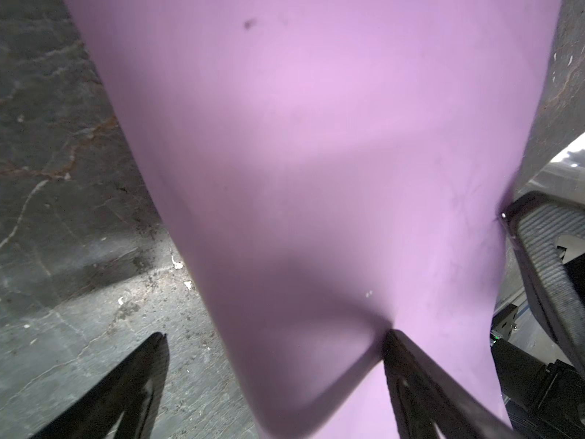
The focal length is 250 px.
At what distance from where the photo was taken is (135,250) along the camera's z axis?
10.9 cm

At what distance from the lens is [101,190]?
0.313ft

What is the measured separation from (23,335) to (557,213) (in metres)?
0.22

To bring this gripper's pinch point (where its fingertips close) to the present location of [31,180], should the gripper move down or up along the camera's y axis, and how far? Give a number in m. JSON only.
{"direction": "up", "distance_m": 0.060}

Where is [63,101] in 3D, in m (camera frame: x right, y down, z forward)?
(-0.084, -0.040, 0.082)

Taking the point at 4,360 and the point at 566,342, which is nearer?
the point at 4,360

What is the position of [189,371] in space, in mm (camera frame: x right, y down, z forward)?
(-61, 83, 144)

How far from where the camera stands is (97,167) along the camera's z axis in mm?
92

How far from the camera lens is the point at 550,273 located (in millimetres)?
111

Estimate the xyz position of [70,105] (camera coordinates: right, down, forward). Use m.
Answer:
(-0.082, -0.039, 0.083)

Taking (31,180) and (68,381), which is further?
(68,381)

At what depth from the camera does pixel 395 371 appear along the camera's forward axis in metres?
0.09

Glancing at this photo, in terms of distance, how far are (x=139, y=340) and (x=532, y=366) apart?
0.47 m

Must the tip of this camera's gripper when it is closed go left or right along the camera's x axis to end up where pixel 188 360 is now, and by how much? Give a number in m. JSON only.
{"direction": "left", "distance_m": 0.053}

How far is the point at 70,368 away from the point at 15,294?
0.136ft

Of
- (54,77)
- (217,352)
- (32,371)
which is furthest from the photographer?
(217,352)

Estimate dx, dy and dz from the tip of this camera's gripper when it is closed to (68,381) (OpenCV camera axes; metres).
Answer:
(-0.097, 0.024, 0.014)

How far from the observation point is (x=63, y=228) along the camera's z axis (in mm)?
92

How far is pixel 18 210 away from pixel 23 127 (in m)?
0.03

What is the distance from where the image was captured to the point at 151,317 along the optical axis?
0.12 m

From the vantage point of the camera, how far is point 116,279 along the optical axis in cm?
10.8

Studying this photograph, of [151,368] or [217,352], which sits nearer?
[151,368]

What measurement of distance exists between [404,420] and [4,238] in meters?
0.15

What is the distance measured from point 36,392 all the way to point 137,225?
82 millimetres

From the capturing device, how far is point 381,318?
9.5 centimetres

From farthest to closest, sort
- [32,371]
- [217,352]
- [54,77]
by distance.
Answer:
1. [217,352]
2. [32,371]
3. [54,77]

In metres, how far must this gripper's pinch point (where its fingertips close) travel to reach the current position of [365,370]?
0.04
